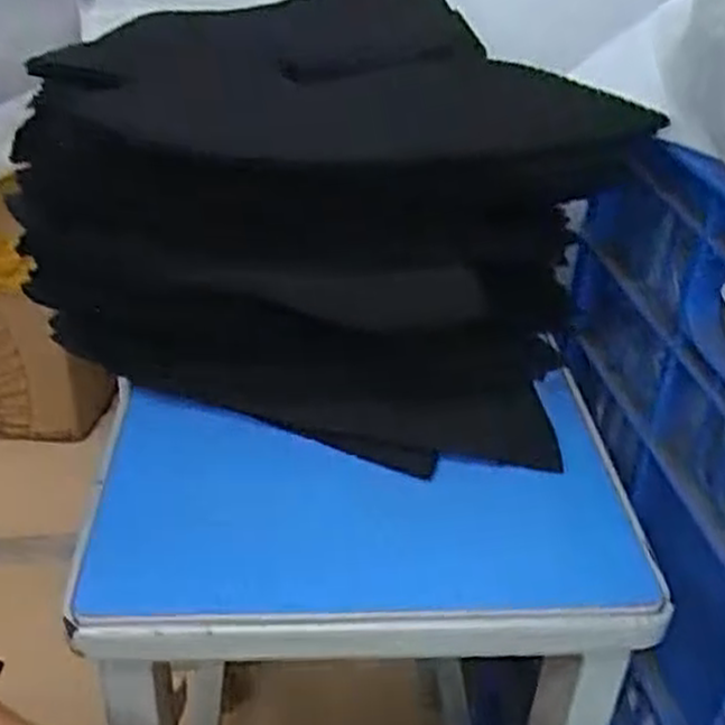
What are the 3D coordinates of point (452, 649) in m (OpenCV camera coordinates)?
(0.035, 0.110, 0.337)

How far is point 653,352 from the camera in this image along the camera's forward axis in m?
0.411

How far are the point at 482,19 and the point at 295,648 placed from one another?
19.69 inches

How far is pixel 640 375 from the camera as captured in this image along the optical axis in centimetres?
42.0

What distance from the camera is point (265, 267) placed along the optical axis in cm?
35.3

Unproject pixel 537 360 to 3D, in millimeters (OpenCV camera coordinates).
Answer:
(84, -1, 414)

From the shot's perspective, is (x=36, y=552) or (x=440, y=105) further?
(x=36, y=552)

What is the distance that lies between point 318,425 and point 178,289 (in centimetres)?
9.1

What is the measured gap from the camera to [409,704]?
0.729 meters

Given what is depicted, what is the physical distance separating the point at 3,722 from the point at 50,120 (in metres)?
0.221

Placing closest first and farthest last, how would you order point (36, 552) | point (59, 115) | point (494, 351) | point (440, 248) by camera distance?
1. point (59, 115)
2. point (440, 248)
3. point (494, 351)
4. point (36, 552)

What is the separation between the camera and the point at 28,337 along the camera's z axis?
36.76 inches

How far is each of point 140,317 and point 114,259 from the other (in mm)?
29

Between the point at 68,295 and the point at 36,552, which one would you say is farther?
the point at 36,552

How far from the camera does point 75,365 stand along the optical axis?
965mm

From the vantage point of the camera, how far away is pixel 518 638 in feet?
1.091

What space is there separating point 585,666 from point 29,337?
74.2cm

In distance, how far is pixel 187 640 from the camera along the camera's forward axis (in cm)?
32.5

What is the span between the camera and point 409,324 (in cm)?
37.4

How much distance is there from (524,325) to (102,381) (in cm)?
70.4

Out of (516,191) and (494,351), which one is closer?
(516,191)

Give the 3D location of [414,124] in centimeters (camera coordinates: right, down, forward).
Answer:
(2.4, -10.9, 39.3)

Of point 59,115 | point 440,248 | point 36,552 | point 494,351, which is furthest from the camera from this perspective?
point 36,552
